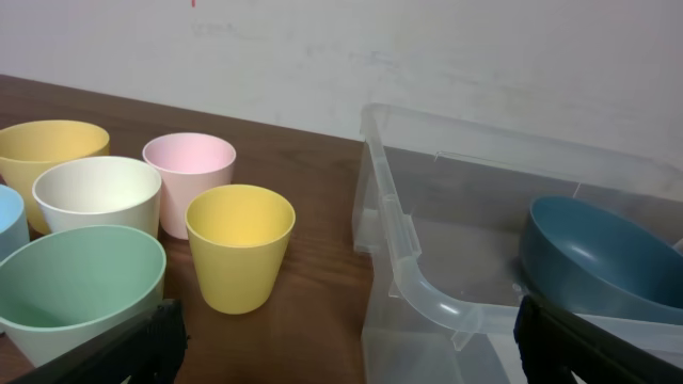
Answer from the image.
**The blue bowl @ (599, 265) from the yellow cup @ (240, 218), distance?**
40 cm

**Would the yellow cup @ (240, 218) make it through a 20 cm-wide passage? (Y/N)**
Y

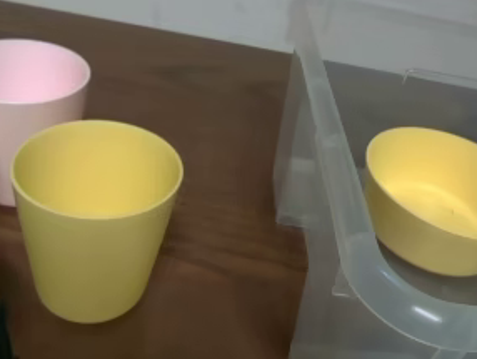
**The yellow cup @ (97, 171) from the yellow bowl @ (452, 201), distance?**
26 cm

